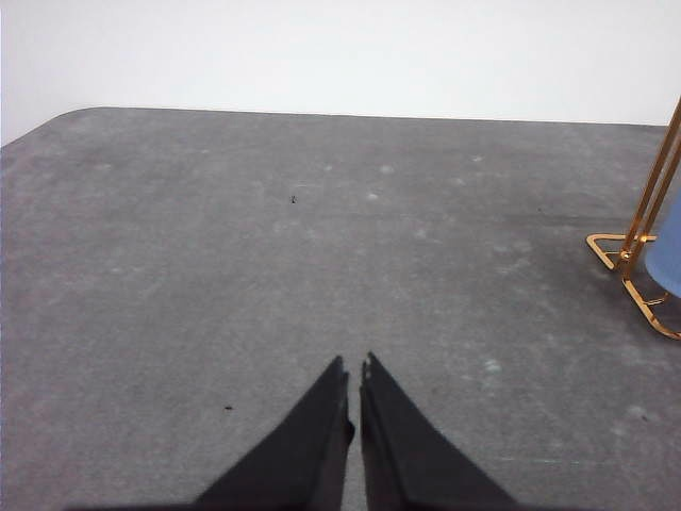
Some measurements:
Is point [594, 246] nearer to the camera than point [587, 390], or the other way round? Return JSON.
Answer: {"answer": "point [587, 390]"}
What's nearer the camera in this picture, point [132, 148] or point [603, 89]? Return JSON.
Answer: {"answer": "point [132, 148]"}
Between point [62, 184] and point [413, 32], which is nearer the lens? Return JSON.
Answer: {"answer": "point [62, 184]"}
Range to point [155, 150]? (in centimeters) Return JSON.
Answer: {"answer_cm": 56.7}
How far does point [603, 89] sit from point [155, 150]? (in centimeters) Return JSON.
Answer: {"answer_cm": 60.0}
